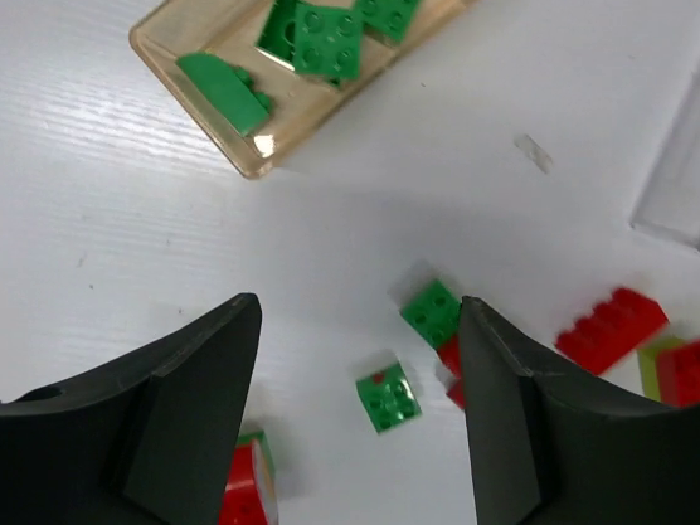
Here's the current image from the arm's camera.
Is the width of the green lego at pixel [225, 84] smaller than 1.5 inches? -> yes
Is it left or right that the tan tray at pixel [214, 15] needs to move in order to be horizontally centred in the image? -> right
How do I get the tan tray at pixel [214, 15] to the location of the green lego at pixel [225, 84]? Answer in camera directions: left/right, up/down, forward/back. I need it in inches. -> 0.5 right, 1.8 down, 0.9 back
